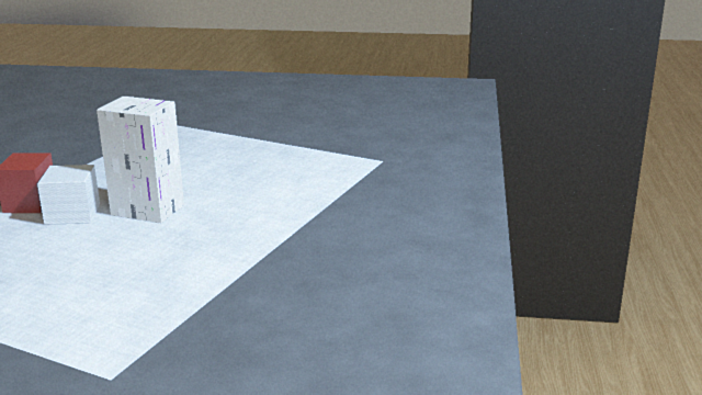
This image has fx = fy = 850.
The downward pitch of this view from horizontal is 24°.
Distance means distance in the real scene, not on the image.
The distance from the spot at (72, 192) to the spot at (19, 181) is 8.9 cm.
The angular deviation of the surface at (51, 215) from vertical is 0°.
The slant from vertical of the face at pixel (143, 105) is 90°.
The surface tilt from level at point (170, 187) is 90°.
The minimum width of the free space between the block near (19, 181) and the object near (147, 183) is 9.8 cm.
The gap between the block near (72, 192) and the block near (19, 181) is 1.1 cm.
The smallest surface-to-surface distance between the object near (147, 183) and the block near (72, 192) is 2.2 cm.
